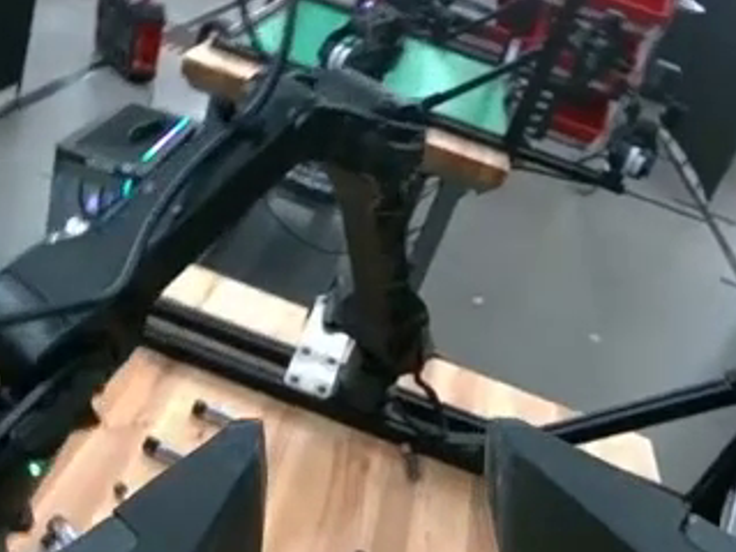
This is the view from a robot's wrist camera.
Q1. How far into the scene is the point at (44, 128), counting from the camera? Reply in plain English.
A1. It's 3.26 meters away.

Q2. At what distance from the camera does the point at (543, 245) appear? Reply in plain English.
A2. Its depth is about 3.79 meters.

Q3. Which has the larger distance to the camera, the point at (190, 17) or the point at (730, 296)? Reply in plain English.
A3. The point at (190, 17) is more distant.

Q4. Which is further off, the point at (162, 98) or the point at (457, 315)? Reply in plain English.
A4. The point at (162, 98) is further.

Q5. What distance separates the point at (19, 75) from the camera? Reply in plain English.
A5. Close to 3.30 meters.

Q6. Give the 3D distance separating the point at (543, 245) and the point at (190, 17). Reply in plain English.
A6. Roughly 2.57 meters in a straight line.

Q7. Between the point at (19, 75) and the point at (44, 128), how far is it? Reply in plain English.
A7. That's roughly 0.28 meters.

